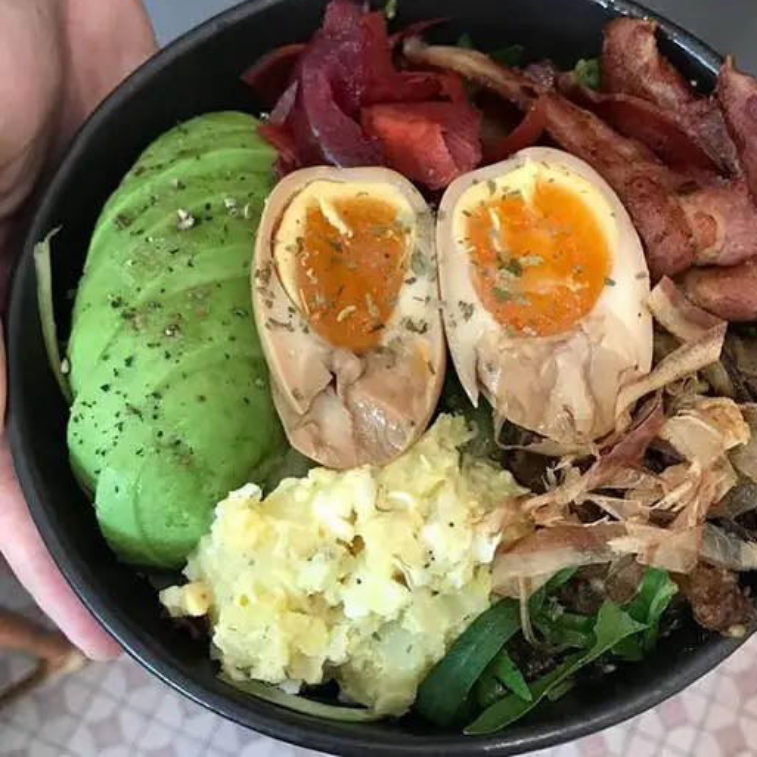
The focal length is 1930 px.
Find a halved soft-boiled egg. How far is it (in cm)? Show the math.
Position in the image: (350, 312)
Edges: (338, 170), (359, 465)
Size in pixels = sqrt((359 - 338)**2 + (465 - 170)**2) = 296 px
True size ~ 5.6 cm
Distance from the camera = focal length * true size / size in pixels = 1930 * 5.6 / 296 = 36.5 cm
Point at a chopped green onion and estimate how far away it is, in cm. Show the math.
Position in the image: (560, 675)
Edges: (469, 734), (630, 617)
Size in pixels = sqrt((630 - 469)**2 + (734 - 617)**2) = 199 px
True size ~ 3.7 cm
Distance from the camera = focal length * true size / size in pixels = 1930 * 3.7 / 199 = 35.9 cm
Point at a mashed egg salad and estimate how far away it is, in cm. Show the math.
Position in the image: (353, 571)
Edges: (173, 613), (521, 492)
Size in pixels = sqrt((521 - 173)**2 + (613 - 492)**2) = 368 px
True size ~ 6.7 cm
Distance from the camera = focal length * true size / size in pixels = 1930 * 6.7 / 368 = 35.1 cm
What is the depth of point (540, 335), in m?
0.370
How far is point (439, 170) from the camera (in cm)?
37.7
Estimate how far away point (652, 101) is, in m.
0.388
